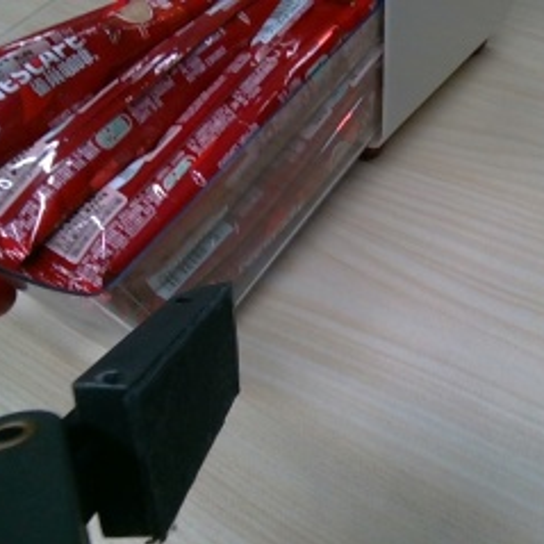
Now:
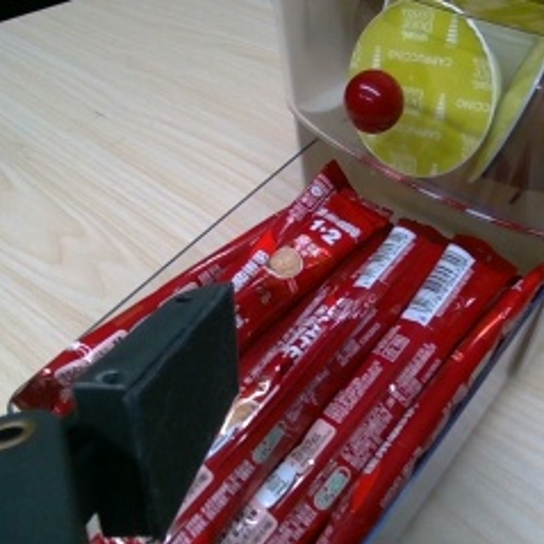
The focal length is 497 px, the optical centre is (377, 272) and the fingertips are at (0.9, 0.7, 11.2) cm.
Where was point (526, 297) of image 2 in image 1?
[362, 14]
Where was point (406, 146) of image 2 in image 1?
out of view
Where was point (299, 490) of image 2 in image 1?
[147, 173]
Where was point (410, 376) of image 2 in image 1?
[253, 84]
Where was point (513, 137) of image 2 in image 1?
out of view
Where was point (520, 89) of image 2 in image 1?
out of view
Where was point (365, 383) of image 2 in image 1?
[210, 92]
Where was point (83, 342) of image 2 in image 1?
out of view
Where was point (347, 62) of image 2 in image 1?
out of view
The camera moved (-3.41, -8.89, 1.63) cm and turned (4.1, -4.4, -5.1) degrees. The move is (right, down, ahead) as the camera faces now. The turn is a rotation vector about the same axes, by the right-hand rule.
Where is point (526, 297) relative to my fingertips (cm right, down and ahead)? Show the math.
Same point in image 1: (362, 14)
Lens distortion: small
With the camera's turn undone = (362, 14) rotated by (-4.1, 4.4, 5.1) degrees = (421, 58)
Disparity in y = 58 - 297 = -239 px
Pixels from centre = 58 - 272 = -214 px
Depth = (focal length · move down - pixels from centre · move ahead) / disparity = (497 · (-8.89) - (-214) · 1.63) / (-239) = (-4418.33 - (-348.82)) / (-239) = -4069.51 / (-239) = 17.0 cm
Right of the camera = (x - centre x) · depth / focal length = (526 - 377) · 17.0 / 497 = 5.1 cm
Down from the camera = (y - centre y) · depth / focal length = (297 - 272) · 17.0 / 497 = 0.9 cm
From the fingertips = (right, down, depth) - fingertips = (5.1, 0.9, 17.0) - (0.9, 0.7, 11.2) = (4.2, 0.2, 5.8) cm
Between the fingers? no
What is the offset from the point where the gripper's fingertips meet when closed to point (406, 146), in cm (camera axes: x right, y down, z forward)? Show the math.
Same point in image 1: out of view, so can't triangulate
Depth ≈ 16.6 cm
Right of the camera = (x - centre x) · depth / focal length = (406 - 377) · 16.6 / 497 = 1.0 cm
Down from the camera = (y - centre y) · depth / focal length = (146 - 272) · 16.6 / 497 = -4.2 cm
From the fingertips = (right, down, depth) - fingertips = (1.0, -4.2, 16.6) - (0.9, 0.7, 11.2) = (0.1, -4.9, 5.4) cm
Between the fingers? no
